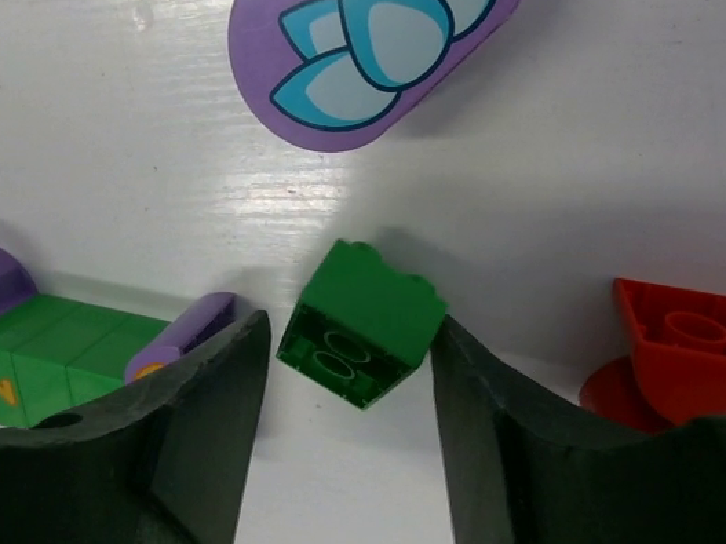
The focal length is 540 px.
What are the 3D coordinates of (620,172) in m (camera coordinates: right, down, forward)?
(0.060, -0.023, 0.125)

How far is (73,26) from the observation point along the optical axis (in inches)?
5.68

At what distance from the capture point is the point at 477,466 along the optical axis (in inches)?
3.23

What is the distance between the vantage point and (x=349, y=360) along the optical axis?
0.134m

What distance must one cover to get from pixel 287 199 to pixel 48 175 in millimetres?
80

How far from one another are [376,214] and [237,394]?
6.0cm

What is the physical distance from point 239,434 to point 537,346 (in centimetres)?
8.3

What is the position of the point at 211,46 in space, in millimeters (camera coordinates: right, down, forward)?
(-39, -58, 137)

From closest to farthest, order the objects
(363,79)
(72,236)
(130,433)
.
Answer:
(130,433), (363,79), (72,236)

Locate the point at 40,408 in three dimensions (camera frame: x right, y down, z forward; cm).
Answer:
(-9.9, 4.2, 16.6)

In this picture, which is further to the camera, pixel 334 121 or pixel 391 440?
pixel 391 440

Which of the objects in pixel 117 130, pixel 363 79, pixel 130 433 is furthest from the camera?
pixel 117 130

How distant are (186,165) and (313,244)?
4.3cm

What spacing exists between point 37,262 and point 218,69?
0.099 m

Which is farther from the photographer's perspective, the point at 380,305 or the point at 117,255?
the point at 117,255

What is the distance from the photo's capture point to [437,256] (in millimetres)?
145

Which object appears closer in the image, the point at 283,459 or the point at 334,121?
the point at 334,121

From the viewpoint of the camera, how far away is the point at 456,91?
12.7 centimetres

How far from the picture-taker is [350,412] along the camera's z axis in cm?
17.6

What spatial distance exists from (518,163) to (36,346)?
0.149 metres

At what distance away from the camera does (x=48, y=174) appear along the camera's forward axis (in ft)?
0.548

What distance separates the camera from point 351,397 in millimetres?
147

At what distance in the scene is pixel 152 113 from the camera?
149 millimetres
